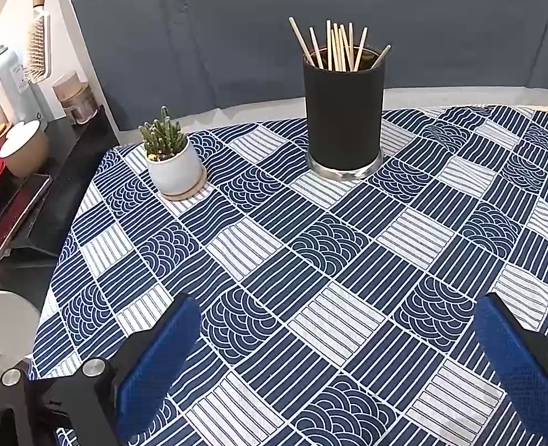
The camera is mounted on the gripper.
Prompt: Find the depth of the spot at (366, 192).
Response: approx. 44.9 cm

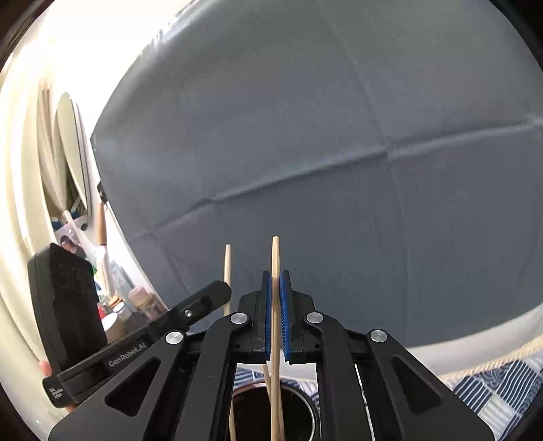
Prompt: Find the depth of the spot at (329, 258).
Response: approx. 22.8 cm

